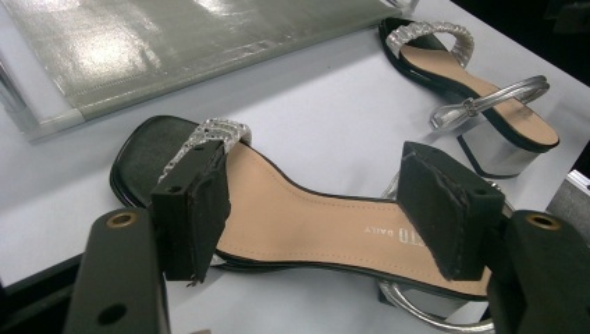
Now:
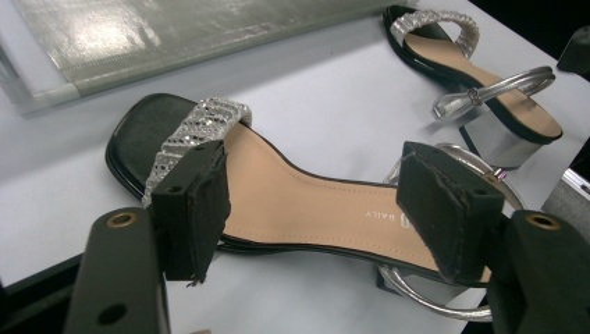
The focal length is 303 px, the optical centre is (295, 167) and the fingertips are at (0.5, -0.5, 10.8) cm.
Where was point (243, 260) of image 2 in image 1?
[245, 278]
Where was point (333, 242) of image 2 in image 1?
[333, 259]
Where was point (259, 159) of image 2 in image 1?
[259, 177]
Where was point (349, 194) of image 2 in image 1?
[349, 210]
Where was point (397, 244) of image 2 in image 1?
[396, 259]
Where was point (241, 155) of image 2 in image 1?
[242, 173]
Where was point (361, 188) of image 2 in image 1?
[359, 204]
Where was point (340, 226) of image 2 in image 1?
[339, 245]
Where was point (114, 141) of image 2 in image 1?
[118, 164]
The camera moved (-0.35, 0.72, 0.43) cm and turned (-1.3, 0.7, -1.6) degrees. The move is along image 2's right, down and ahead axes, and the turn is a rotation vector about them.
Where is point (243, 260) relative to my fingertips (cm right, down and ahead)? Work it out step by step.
In image 1: (245, 278)
Lens distortion: small
Without the rotation = (245, 278) rotated by (1.3, -0.7, 1.6) degrees = (239, 269)
Parallax in y = 269 - 260 = 9 px, too small to triangulate
Estimated depth ~ 18.0 cm
Right of the camera = (x - centre x) * depth / focal length = (243 - 295) * 18.0 / 303 = -3.1 cm
Down from the camera = (y - centre y) * depth / focal length = (260 - 167) * 18.0 / 303 = 5.5 cm
From the fingertips = (right, down, depth) - fingertips = (-3.1, 5.5, 18.0) - (0.5, -0.5, 10.8) = (-3.6, 6.0, 7.2) cm
Between the fingers? no
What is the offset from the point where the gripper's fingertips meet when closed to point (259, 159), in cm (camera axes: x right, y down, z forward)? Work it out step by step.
In image 1: (259, 177)
Lens distortion: small, but the parallax is too slight for a reliable depth
Estimated depth ~ 20.0 cm
Right of the camera = (x - centre x) * depth / focal length = (259 - 295) * 20.0 / 303 = -2.4 cm
Down from the camera = (y - centre y) * depth / focal length = (159 - 167) * 20.0 / 303 = -0.5 cm
From the fingertips = (right, down, depth) - fingertips = (-2.4, -0.5, 20.0) - (0.5, -0.5, 10.8) = (-2.9, 0.0, 9.2) cm
Between the fingers? no
